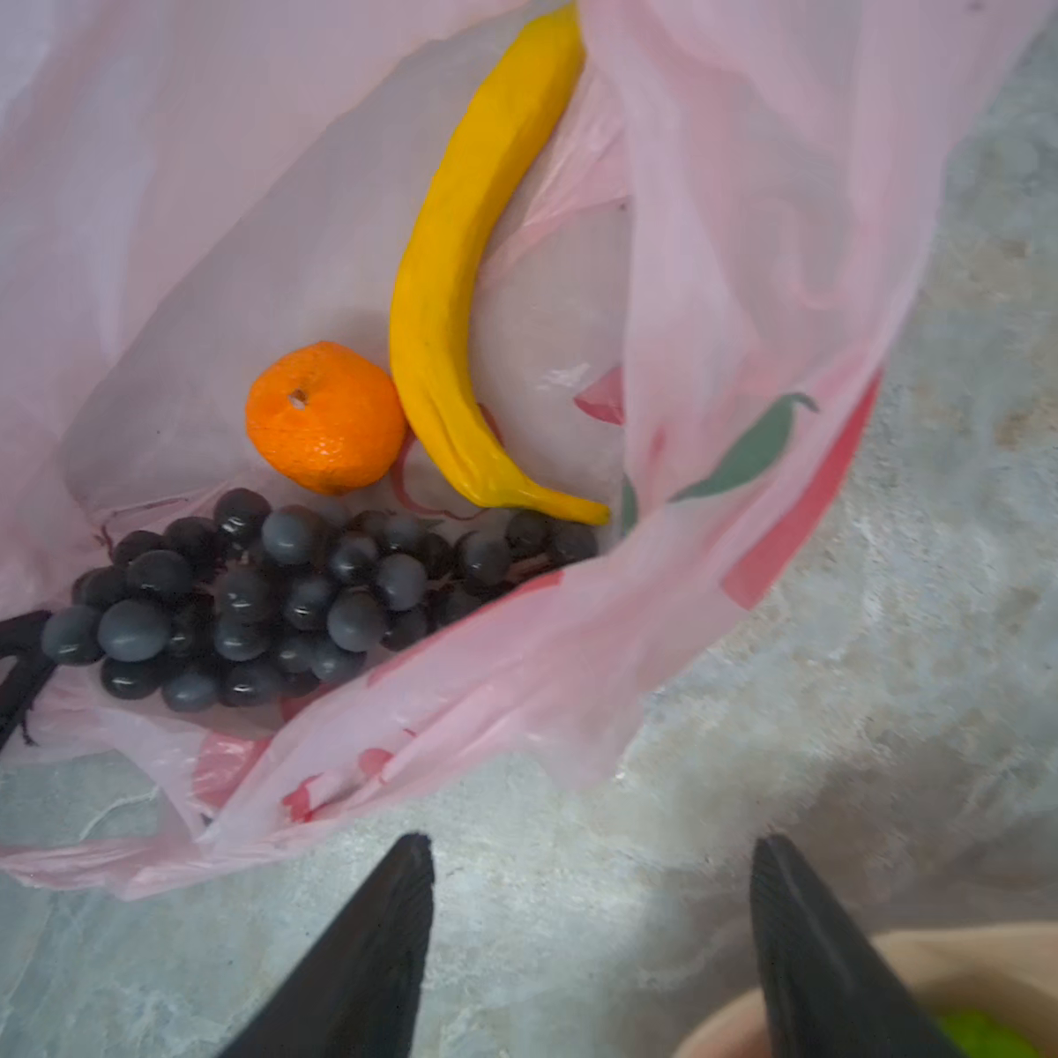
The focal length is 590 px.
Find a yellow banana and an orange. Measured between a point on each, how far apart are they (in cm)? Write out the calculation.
Yellow banana: pixel (516, 108), depth: about 21.4 cm
Orange: pixel (328, 428), depth: about 20.9 cm
Difference in the image plane: about 12.7 cm
Depth difference = 21.4 - 20.9 = 0.5 cm
Total distance = sqrt(difference in the image plane^2 + depth difference^2) = sqrt(12.7^2 + 0.5^2) = 12.7 cm
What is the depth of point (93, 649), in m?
0.192
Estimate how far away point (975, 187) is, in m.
0.223
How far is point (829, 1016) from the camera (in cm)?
6.6
